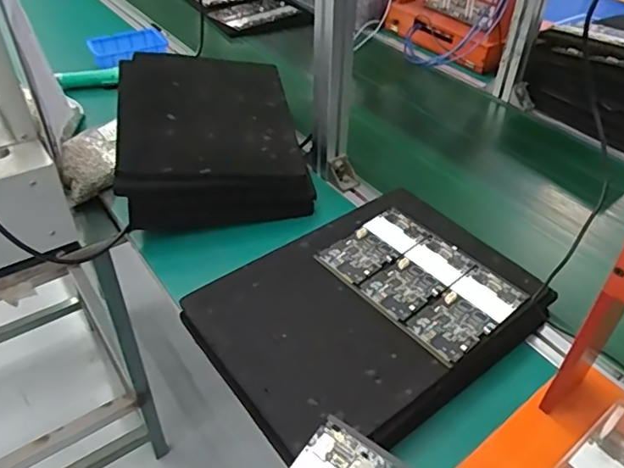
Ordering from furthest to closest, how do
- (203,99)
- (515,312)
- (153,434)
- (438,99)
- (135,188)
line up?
(153,434)
(438,99)
(203,99)
(135,188)
(515,312)

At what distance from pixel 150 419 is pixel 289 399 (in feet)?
2.503

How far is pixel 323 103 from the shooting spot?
776 mm

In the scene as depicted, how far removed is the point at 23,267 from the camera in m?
0.719

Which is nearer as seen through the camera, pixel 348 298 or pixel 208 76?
pixel 348 298

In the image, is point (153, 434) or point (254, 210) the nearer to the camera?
point (254, 210)

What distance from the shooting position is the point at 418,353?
21.24 inches

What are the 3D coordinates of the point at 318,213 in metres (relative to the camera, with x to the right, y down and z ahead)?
(0.010, -0.030, 0.770)

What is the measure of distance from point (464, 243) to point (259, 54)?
0.953 metres

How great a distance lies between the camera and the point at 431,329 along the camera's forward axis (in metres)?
0.559

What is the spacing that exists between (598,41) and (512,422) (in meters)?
0.768

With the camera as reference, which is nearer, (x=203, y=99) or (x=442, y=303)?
(x=442, y=303)

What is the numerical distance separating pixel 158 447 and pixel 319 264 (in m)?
0.858

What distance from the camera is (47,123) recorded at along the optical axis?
810 millimetres

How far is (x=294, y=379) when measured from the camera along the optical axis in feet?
1.715

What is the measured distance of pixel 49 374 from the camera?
1.484m

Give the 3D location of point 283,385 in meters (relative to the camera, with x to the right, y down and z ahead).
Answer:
(-0.027, 0.148, 0.520)

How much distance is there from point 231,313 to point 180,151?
0.287 metres

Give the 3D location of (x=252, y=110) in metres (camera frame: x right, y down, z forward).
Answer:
(-0.095, -0.197, 0.855)

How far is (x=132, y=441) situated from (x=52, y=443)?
0.185m

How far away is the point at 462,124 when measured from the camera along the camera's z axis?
1083 mm

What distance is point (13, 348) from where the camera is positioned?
4.645ft

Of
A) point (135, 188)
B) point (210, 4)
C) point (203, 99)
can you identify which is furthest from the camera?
point (210, 4)
